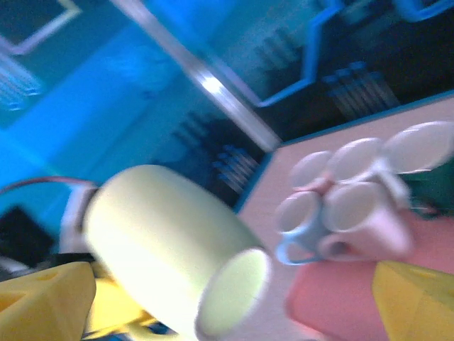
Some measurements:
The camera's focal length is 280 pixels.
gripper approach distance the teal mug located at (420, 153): 25.4 centimetres
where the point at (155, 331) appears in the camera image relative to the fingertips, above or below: below
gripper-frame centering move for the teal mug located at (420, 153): right 23.9 centimetres, down 5.8 centimetres
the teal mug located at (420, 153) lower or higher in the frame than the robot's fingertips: higher
